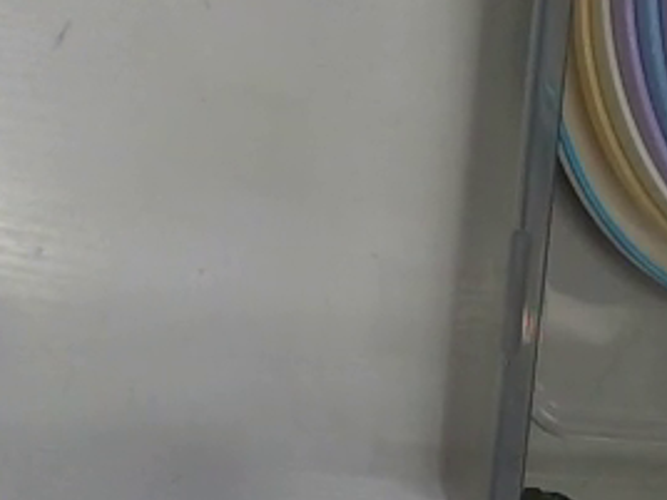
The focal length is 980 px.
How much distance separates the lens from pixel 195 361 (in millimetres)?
331

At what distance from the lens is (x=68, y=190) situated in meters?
0.320

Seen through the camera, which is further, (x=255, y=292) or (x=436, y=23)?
(x=436, y=23)

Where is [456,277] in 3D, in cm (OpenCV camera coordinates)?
(4.6, 1.1, 37.0)

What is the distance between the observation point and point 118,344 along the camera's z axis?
1.055 ft

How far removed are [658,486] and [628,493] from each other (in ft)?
0.048

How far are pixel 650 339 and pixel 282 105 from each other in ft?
0.583

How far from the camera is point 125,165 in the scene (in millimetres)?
327

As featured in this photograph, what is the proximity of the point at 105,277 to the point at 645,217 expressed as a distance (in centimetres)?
19.1

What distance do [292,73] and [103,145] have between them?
0.233ft

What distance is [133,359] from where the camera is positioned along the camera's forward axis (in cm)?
32.3

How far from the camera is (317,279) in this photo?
34.9 cm

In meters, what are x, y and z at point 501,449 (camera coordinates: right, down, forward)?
(0.049, 0.058, 0.283)

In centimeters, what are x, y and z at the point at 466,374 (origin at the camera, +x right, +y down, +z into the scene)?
(5.0, 4.7, 36.9)

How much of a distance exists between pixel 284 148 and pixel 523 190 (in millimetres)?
92

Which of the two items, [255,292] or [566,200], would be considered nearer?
[255,292]

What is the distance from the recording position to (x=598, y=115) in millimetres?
348

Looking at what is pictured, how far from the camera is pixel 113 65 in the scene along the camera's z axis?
1.074 feet

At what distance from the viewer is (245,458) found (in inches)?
13.19

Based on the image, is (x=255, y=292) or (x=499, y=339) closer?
(x=255, y=292)

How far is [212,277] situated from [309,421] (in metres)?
0.062
